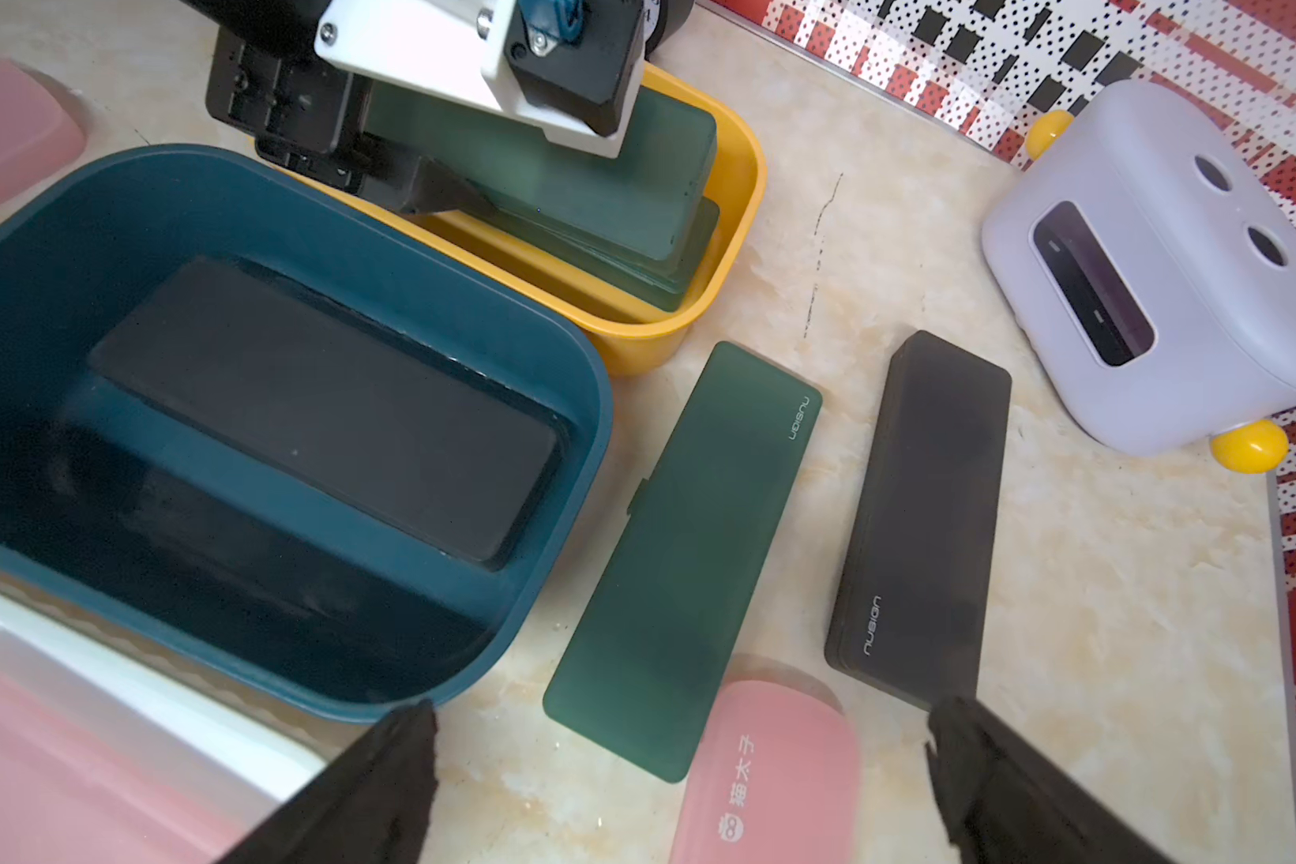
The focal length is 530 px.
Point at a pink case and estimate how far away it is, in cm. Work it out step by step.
Position in the image: (760, 859)
Opposite edges: (684, 799), (854, 818)
Apparent size = √((854 − 684)² + (818 − 799)²) = 171 px
Physical size ≈ 7.8 cm
Depth = focal length × physical size / apparent size = 530 × 7.8 / 171 = 24.2 cm
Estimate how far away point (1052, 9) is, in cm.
40.3
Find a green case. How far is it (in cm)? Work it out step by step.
Position in the image: (638, 675)
Opposite edges: (608, 748), (779, 369)
Apparent size = √((779 − 608)² + (748 − 369)²) = 416 px
Physical size ≈ 19.7 cm
Depth = focal length × physical size / apparent size = 530 × 19.7 / 416 = 25.1 cm
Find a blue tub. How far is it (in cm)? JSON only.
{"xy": [65, 481], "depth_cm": 23.2}
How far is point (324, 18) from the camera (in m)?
0.165
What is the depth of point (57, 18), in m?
0.322
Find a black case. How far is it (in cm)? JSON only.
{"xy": [912, 596], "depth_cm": 27.2}
